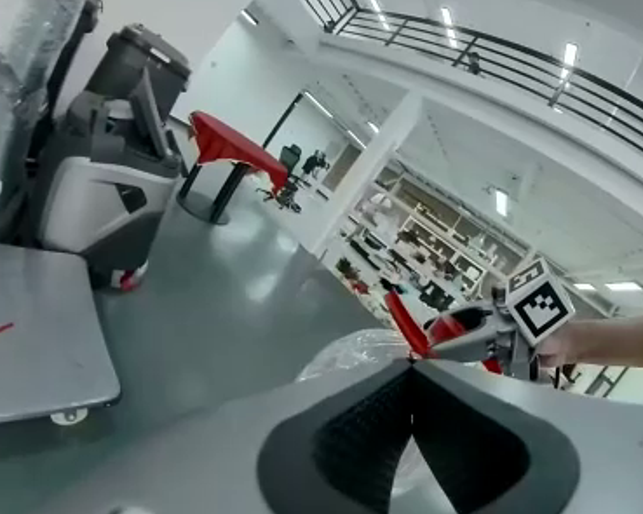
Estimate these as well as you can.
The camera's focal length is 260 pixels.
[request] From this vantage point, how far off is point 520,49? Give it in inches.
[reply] 78.6 inches
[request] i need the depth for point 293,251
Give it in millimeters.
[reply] 3119 millimeters
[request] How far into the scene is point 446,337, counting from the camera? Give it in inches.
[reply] 12.7 inches
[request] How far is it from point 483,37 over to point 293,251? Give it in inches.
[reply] 145.4 inches
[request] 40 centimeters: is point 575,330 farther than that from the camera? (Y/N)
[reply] N
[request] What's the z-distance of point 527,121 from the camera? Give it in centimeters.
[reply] 181.0 centimeters
